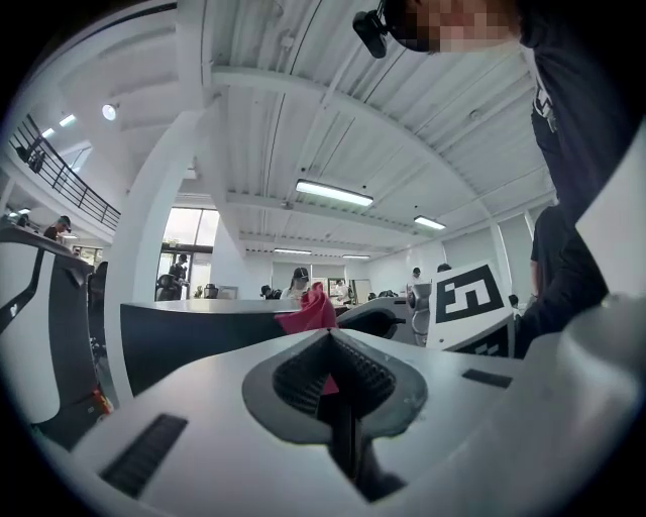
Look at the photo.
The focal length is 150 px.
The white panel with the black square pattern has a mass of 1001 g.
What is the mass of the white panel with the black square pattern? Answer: The white panel with the black square pattern has a mass of 1001 g.
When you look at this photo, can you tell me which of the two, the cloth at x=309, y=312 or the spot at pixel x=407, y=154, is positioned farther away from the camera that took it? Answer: the spot at pixel x=407, y=154
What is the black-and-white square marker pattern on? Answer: A white panel on the right
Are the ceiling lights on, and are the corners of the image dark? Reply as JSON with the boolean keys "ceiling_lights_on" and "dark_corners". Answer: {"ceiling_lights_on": true, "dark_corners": true}
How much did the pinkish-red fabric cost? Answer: The photo doesn't show what the fabric cost, so I can't tell.
